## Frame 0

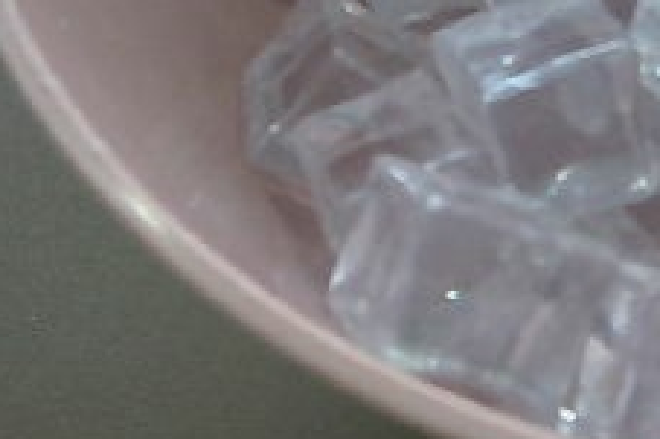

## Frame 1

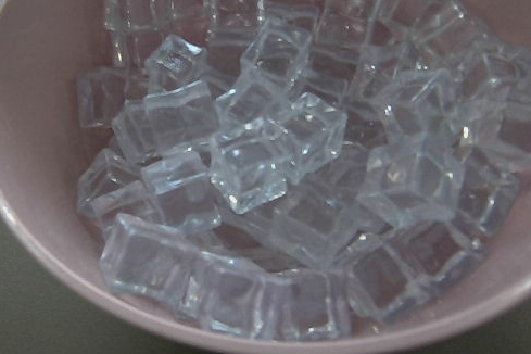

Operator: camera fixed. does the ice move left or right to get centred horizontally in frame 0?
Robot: Left
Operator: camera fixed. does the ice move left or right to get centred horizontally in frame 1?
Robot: Right
